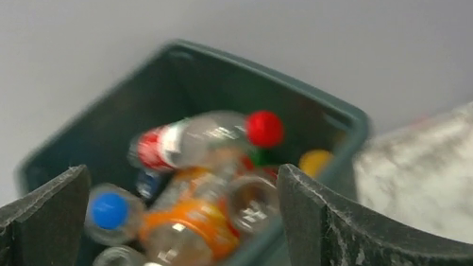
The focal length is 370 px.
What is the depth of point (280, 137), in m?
0.356
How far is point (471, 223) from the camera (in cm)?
50.7
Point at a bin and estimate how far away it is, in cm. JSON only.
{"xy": [187, 79], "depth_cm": 51.6}
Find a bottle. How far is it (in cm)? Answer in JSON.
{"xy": [206, 139], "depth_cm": 39.8}
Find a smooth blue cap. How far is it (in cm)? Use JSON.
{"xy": [109, 212], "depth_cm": 30.4}
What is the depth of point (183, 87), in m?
0.527
